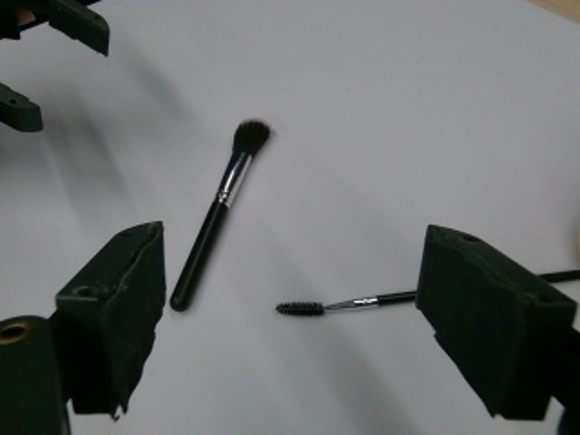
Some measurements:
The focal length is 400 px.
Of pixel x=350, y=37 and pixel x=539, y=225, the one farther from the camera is pixel x=350, y=37.
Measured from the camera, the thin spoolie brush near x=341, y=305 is 22.7 cm away.
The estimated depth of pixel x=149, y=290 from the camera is 8.3 cm.
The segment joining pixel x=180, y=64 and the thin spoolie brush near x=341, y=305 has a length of 26.7 cm.
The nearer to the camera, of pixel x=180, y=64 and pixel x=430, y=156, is pixel x=430, y=156.
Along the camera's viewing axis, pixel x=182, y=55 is 36.5 cm out.
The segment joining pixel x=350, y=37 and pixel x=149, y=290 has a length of 34.5 cm.
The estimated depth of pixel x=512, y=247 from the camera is 24.4 cm.
